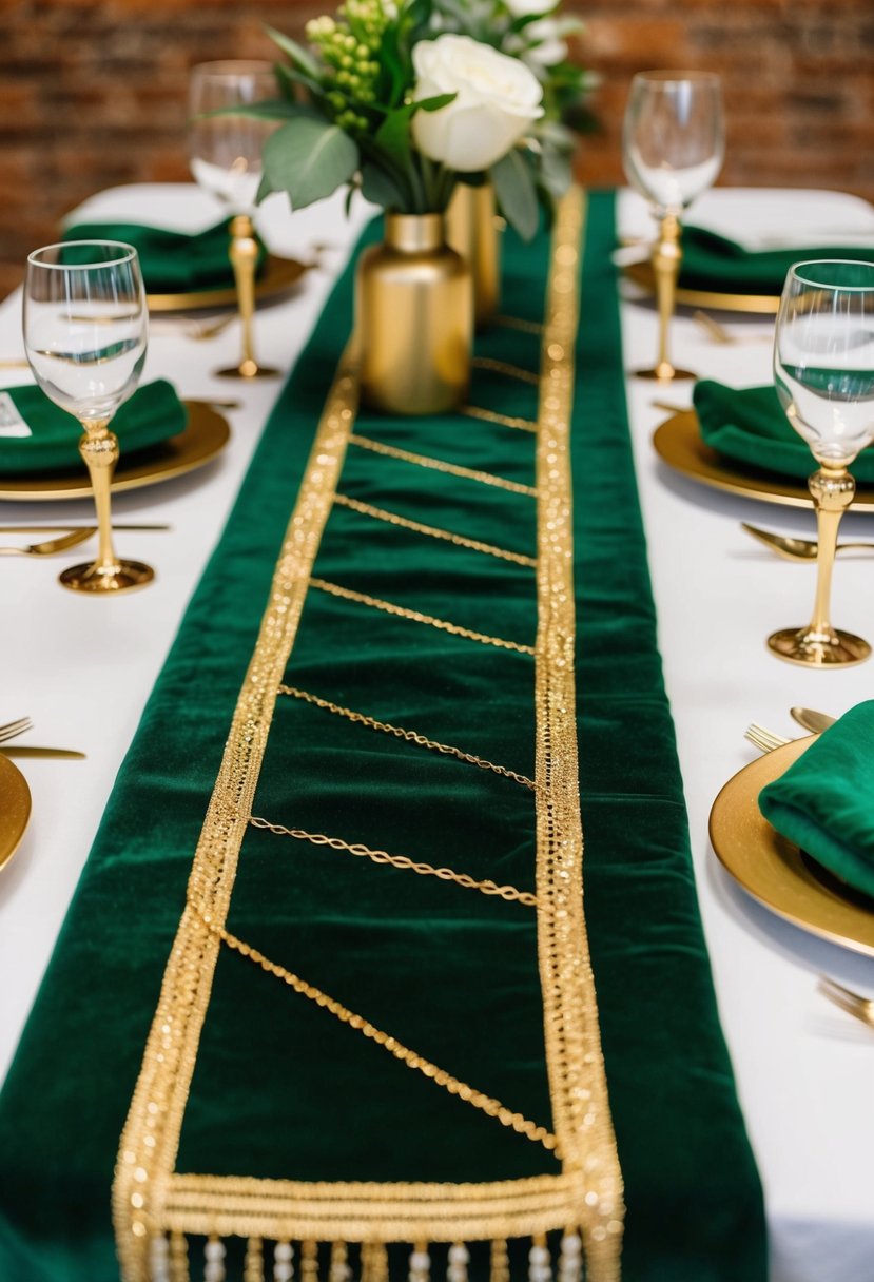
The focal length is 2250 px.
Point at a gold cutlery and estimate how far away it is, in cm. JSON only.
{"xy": [724, 332], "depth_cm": 194.7}
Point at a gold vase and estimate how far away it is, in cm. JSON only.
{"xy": [414, 319], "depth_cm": 171.7}
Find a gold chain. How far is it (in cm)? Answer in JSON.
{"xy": [387, 1042], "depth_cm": 112.8}
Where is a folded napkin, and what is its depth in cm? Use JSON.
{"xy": [172, 255], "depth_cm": 204.6}
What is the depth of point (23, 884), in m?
1.220
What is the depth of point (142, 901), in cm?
120.3
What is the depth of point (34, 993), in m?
1.161
